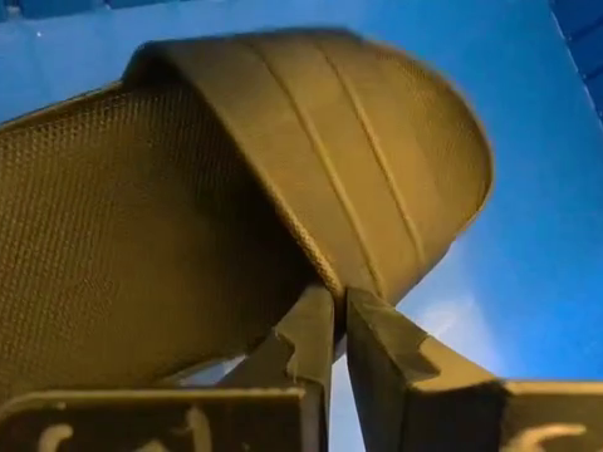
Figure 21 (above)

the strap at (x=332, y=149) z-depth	4.7 inches.
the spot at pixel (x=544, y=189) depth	9.6 inches.
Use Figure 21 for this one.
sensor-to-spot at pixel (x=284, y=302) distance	5.5 inches.
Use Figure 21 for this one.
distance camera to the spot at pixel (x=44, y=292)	4.5 inches.
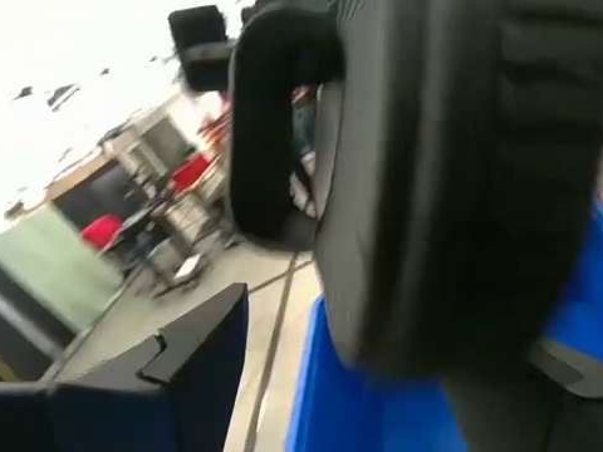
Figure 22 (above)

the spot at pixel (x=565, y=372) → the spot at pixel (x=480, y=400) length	0.8 inches.
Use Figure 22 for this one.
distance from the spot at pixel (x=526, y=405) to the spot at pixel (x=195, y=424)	2.1 inches.
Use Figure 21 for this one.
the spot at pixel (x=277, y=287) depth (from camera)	5.5 inches.
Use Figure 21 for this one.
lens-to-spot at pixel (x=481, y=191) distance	6.4 inches.
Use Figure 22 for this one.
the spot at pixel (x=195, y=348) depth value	2.7 inches.
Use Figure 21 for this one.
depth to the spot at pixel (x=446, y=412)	1.8 inches.
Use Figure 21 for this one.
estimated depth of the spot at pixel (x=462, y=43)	9.2 inches.
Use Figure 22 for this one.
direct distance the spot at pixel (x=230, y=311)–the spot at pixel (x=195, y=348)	0.8 inches.
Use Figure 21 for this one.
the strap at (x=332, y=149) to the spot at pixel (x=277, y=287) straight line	2.0 inches.
